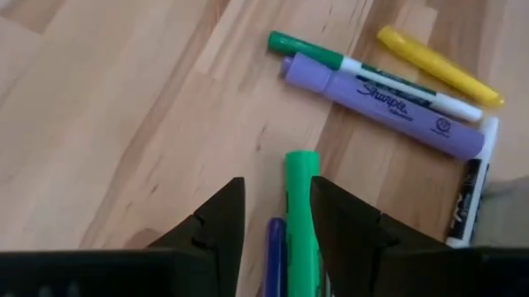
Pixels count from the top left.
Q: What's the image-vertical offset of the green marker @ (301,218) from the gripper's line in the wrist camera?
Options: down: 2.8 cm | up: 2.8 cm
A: down: 2.8 cm
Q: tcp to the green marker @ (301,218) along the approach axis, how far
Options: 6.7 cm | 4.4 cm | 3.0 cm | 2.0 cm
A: 2.0 cm
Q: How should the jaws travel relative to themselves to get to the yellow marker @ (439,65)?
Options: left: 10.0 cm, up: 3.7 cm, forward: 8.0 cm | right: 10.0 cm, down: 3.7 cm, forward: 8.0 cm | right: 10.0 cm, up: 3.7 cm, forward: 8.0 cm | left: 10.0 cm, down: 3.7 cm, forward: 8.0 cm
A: right: 10.0 cm, up: 3.7 cm, forward: 8.0 cm
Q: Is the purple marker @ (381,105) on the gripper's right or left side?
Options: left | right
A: right
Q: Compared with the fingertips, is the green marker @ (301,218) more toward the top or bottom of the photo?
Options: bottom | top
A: bottom
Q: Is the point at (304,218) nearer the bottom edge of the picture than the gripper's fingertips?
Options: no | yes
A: yes
